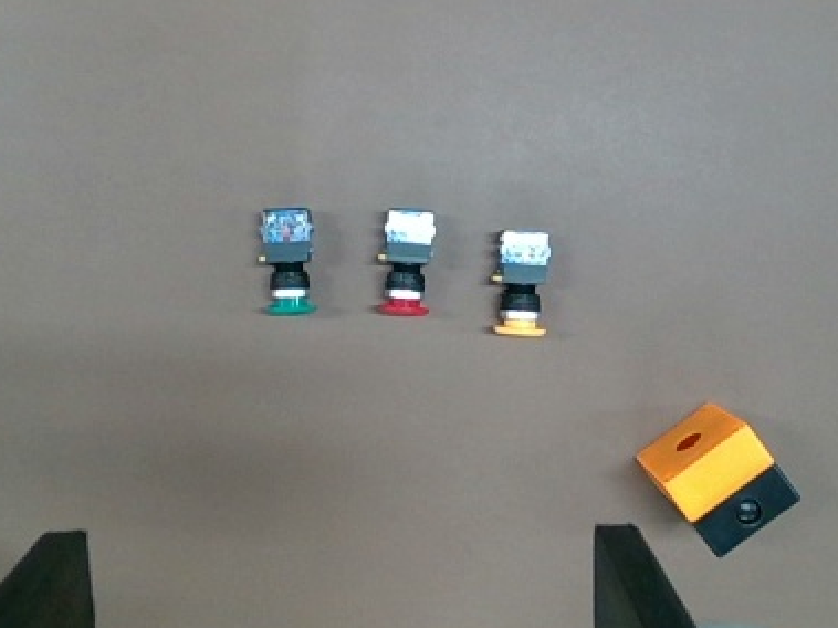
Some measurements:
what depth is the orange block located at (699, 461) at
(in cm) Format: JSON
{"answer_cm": 58.5}
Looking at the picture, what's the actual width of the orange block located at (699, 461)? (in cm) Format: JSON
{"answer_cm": 7.1}
